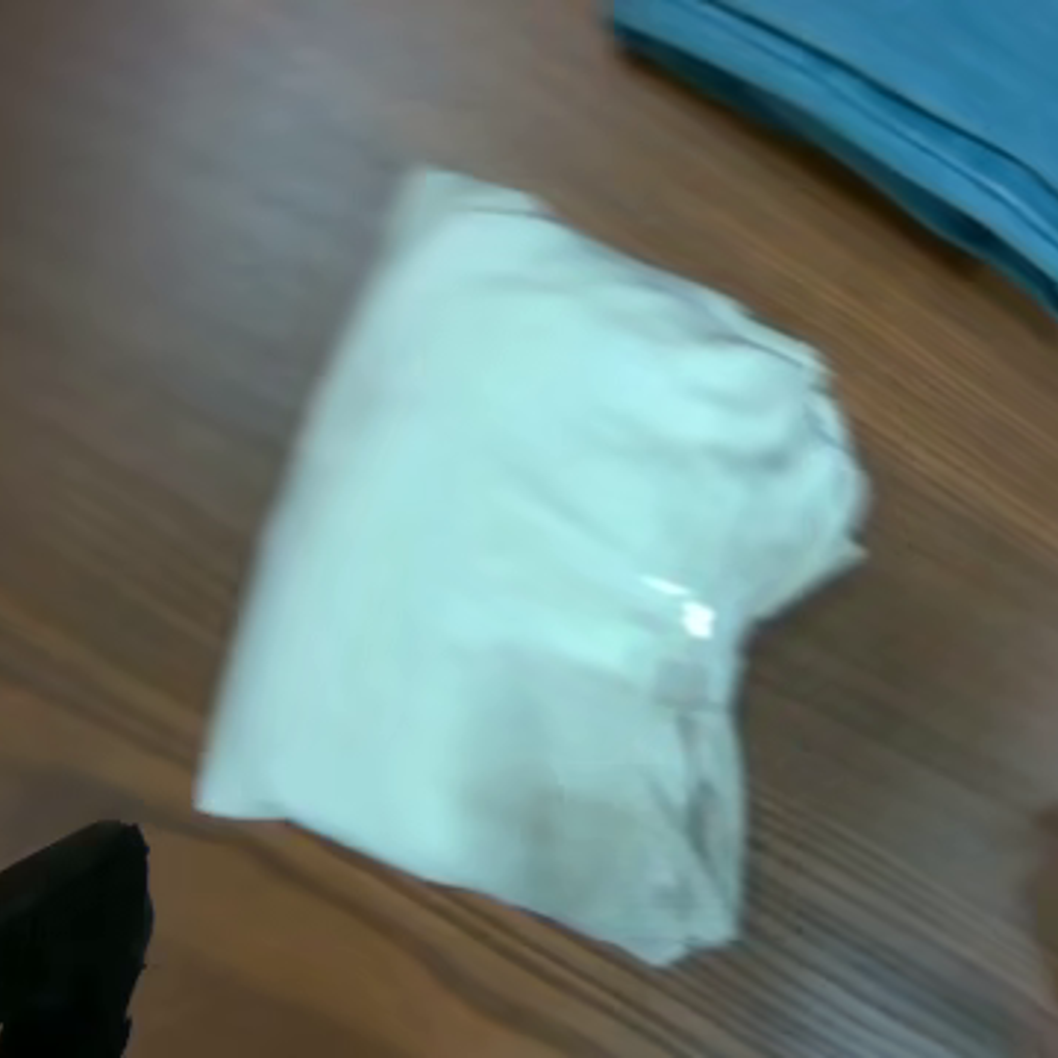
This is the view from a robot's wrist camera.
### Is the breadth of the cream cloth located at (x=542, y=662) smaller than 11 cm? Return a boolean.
False

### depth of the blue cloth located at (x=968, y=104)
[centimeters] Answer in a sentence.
From where the picture was taken, the blue cloth located at (x=968, y=104) is about 26.1 cm away.

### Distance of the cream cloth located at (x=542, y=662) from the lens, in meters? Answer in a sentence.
Measured from the camera, the cream cloth located at (x=542, y=662) is 0.258 m away.

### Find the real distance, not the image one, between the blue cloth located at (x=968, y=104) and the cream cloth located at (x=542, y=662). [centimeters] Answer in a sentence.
The blue cloth located at (x=968, y=104) and the cream cloth located at (x=542, y=662) sit about 19.3 cm from each other.

